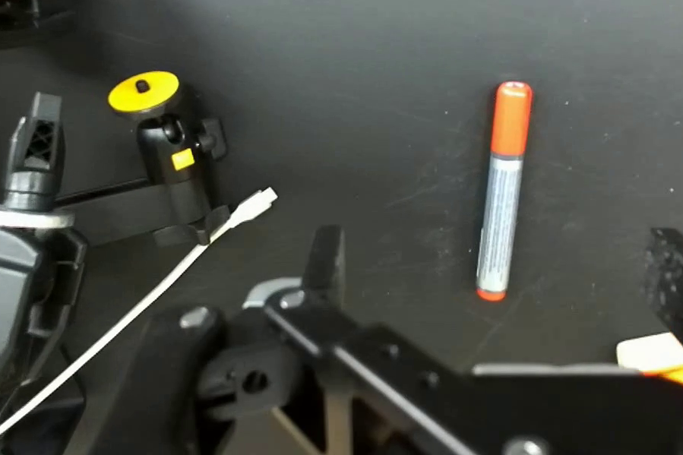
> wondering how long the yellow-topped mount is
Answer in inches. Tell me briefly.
The object referred to as the yellow-topped mount is roughly 1.4 inches long.
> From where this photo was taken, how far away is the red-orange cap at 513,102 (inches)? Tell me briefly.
Looking through the camera, the red-orange cap at 513,102 is about 11.3 inches away.
